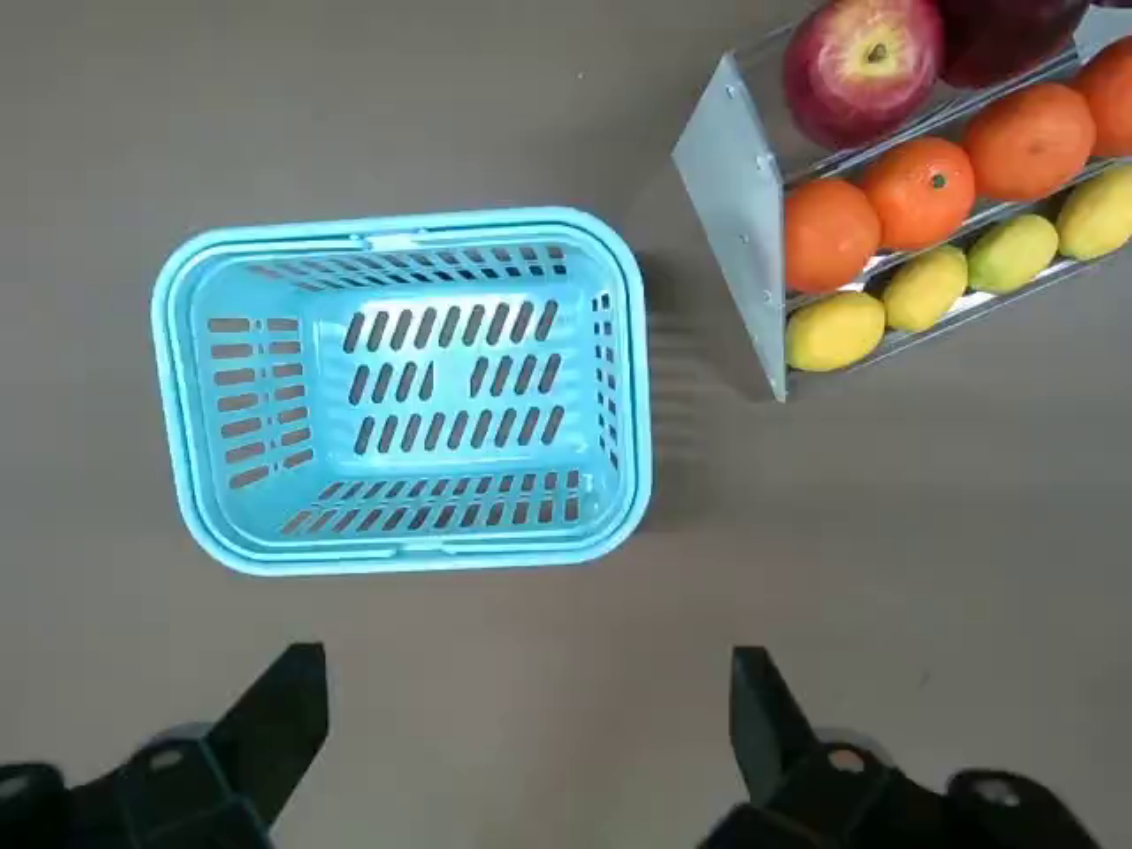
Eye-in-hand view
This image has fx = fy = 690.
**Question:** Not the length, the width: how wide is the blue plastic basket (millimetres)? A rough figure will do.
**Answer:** 228 mm

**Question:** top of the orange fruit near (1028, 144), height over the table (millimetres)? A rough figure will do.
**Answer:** 163 mm

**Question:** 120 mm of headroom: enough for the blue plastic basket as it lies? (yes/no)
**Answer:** no

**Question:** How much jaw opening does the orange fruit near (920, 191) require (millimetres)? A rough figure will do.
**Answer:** 68 mm

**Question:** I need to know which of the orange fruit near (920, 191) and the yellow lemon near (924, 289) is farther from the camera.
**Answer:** the yellow lemon

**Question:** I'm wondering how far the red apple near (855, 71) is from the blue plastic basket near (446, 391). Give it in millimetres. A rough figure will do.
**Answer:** 408 mm

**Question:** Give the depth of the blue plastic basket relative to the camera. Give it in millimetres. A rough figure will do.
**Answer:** 627 mm

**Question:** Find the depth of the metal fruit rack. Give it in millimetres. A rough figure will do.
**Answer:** 416 mm

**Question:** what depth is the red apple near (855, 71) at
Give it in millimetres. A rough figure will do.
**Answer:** 344 mm

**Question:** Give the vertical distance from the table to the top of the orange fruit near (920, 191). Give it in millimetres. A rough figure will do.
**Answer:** 151 mm

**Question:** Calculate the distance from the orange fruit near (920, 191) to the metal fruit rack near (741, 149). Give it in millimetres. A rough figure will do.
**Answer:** 130 mm

